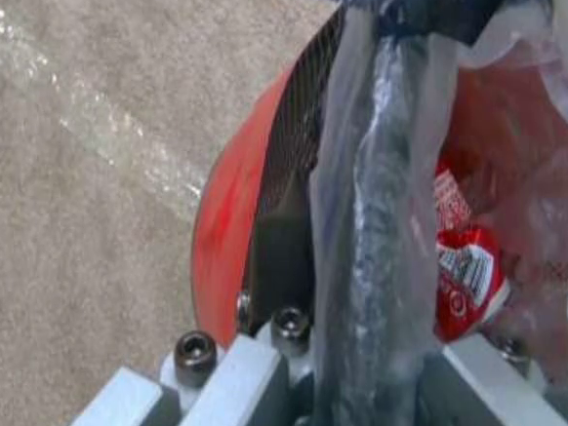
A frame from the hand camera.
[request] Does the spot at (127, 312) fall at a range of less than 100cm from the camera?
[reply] Yes
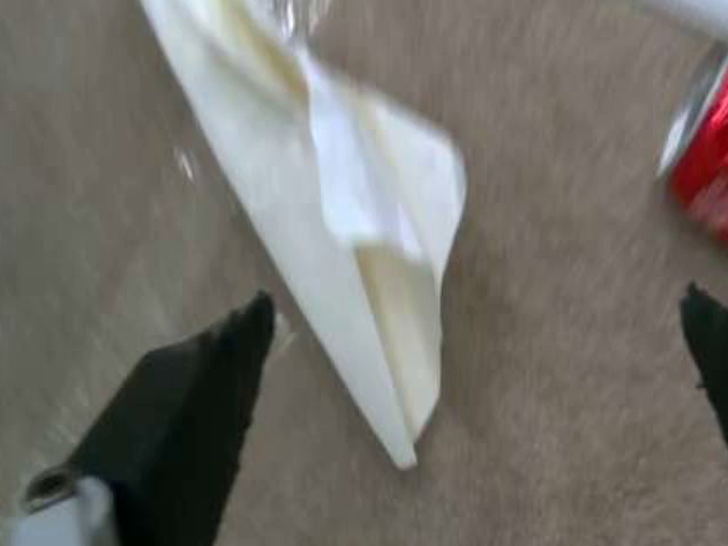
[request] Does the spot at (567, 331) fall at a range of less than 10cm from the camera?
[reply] No
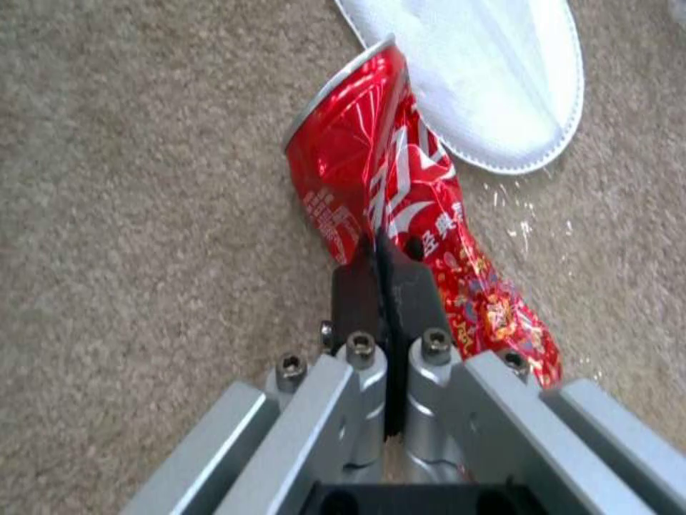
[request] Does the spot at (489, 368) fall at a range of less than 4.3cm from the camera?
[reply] No
